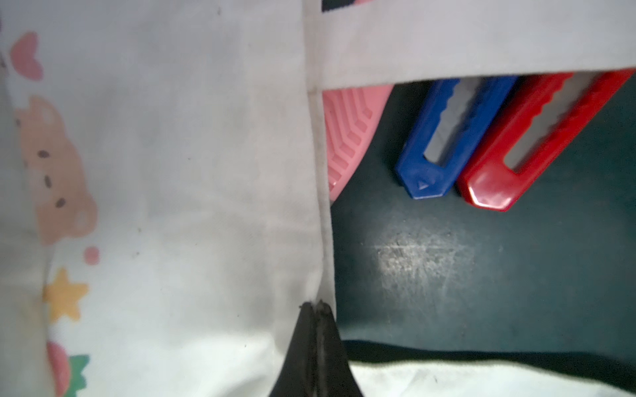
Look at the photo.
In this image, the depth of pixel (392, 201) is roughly 10 cm.
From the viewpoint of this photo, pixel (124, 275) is 10 cm away.
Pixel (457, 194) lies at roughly 10 cm from the camera.
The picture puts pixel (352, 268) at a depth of 10 cm.
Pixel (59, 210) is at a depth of 10 cm.
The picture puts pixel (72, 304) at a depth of 11 cm.
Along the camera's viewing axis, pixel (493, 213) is 10 cm out.
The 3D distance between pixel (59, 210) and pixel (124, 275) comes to 4 cm.
